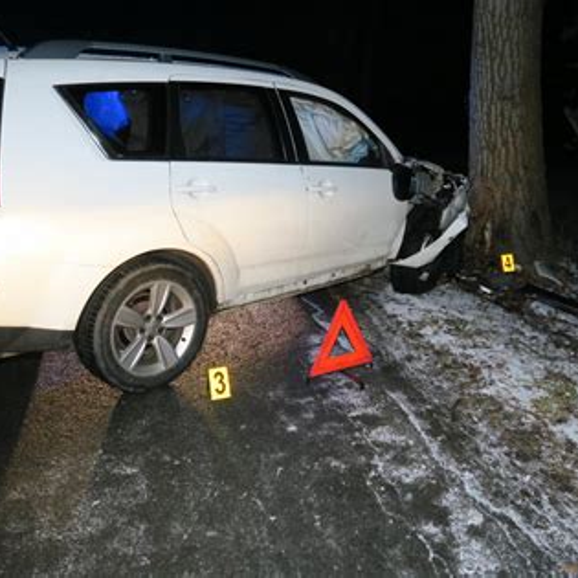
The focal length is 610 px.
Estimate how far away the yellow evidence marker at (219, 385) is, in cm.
374.6
